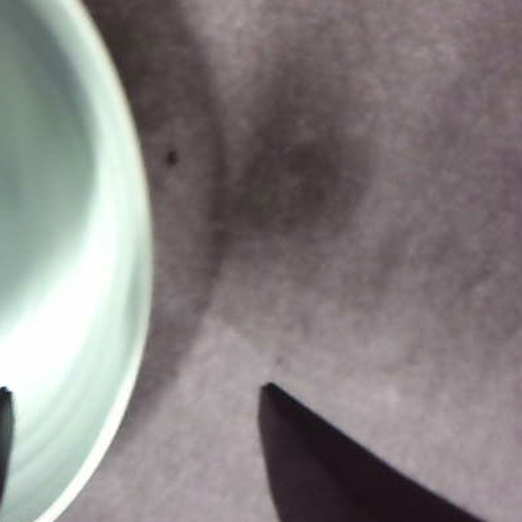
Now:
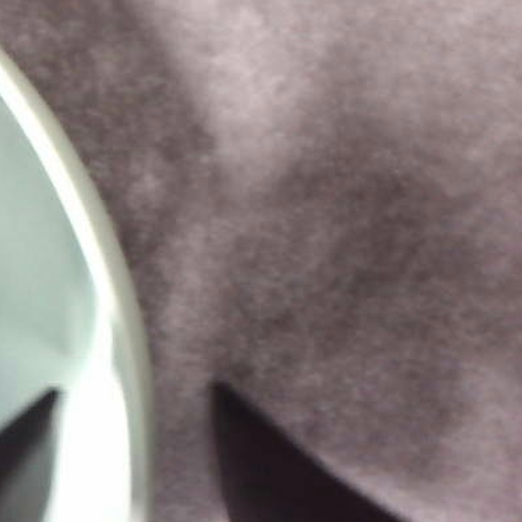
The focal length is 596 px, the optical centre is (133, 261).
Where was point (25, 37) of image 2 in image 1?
out of view
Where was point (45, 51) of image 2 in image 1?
out of view
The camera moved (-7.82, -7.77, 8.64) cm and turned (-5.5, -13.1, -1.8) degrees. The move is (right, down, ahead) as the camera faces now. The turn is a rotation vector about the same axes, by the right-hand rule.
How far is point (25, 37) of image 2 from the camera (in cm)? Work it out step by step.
In image 1: out of view, so can't triangulate
Estimated depth ≈ 12.5 cm
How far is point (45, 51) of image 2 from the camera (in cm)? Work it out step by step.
In image 1: out of view, so can't triangulate
Estimated depth ≈ 12.3 cm
